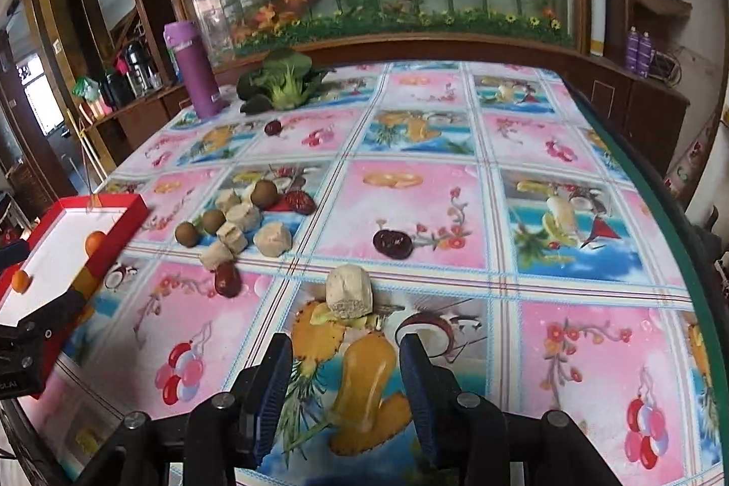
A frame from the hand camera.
Would the orange at (95, 239) get closer to the centre if the camera's view shifted left?

yes

Would a leftward swipe starting at the pale chunk at (347, 282), as seen by the camera, head toward the orange at (95, 239)?

yes

